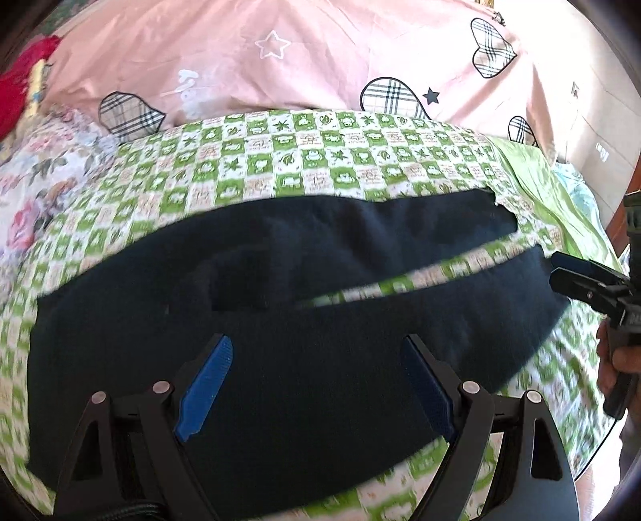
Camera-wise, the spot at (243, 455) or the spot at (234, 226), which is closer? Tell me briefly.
Pretty sure it's the spot at (243, 455).
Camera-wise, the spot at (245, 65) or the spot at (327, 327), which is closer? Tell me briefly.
Pretty sure it's the spot at (327, 327).
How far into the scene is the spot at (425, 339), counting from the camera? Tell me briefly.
Its depth is about 18.9 cm.
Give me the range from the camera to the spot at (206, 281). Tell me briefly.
That's 19.4 cm.
